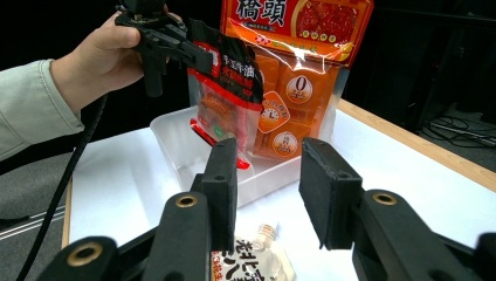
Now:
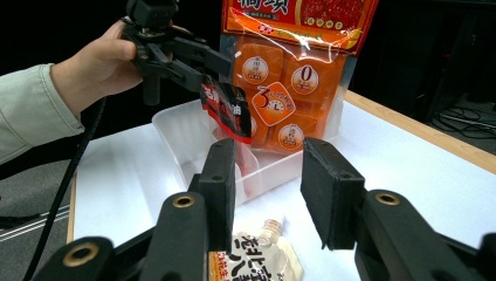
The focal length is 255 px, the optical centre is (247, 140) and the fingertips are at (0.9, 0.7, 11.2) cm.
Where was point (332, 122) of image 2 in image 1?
[325, 130]
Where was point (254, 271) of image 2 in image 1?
[248, 274]
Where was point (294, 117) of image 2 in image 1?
[288, 125]
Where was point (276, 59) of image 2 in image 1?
[272, 69]
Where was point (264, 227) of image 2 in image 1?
[258, 232]
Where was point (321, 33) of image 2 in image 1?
[315, 45]
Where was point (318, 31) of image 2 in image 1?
[313, 43]
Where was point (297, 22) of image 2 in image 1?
[293, 34]
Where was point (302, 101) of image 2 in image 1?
[296, 110]
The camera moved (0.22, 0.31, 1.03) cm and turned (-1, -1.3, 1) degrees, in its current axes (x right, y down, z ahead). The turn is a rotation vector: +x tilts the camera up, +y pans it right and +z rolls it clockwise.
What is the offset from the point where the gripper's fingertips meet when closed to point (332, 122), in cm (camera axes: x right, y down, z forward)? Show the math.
Same point in image 1: (325, 130)
Lens distortion: small
Corrected for the turn = (325, 130) rotated by (1, 1.3, -1) degrees = (331, 124)
Shift in y = 124 - 122 = 2 px, too small to triangulate
Depth ≈ 35.4 cm
Right of the camera = (x - centre x) × depth / focal length = (332 - 247) × 35.4 / 255 = 11.8 cm
Down from the camera = (y - centre y) × depth / focal length = (122 - 140) × 35.4 / 255 = -2.5 cm
Offset = (right, down, depth) - fingertips = (11.8, -2.5, 35.4) - (0.9, 0.7, 11.2) = (10.9, -3.2, 24.2) cm
Between the fingers? no
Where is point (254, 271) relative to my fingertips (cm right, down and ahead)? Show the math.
Same point in image 1: (248, 274)
Lens distortion: small
Corrected for the turn = (248, 274) rotated by (1, 1.3, -1) degrees = (256, 268)
Shift in y = 268 - 271 = -3 px, too small to triangulate
Depth ≈ 23.7 cm
Right of the camera = (x - centre x) × depth / focal length = (254 - 247) × 23.7 / 255 = 0.7 cm
Down from the camera = (y - centre y) × depth / focal length = (271 - 140) × 23.7 / 255 = 12.2 cm
Offset = (right, down, depth) - fingertips = (0.7, 12.2, 23.7) - (0.9, 0.7, 11.2) = (-0.2, 11.5, 12.5) cm
Between the fingers? no
